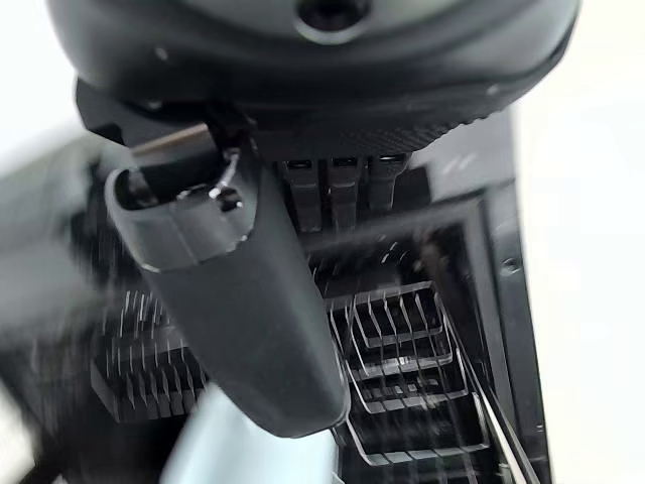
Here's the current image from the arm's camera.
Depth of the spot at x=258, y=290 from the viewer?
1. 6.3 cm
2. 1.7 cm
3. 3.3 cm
1. 6.3 cm

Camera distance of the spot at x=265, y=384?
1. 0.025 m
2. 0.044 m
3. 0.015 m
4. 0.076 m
4. 0.076 m

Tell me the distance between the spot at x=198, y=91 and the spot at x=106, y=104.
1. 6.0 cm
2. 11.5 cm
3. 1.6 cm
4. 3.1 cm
3. 1.6 cm

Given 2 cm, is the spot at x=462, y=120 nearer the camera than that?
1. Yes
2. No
2. No

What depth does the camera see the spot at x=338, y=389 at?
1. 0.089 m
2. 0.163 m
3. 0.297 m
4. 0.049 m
1. 0.089 m

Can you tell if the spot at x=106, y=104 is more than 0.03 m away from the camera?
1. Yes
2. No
1. Yes

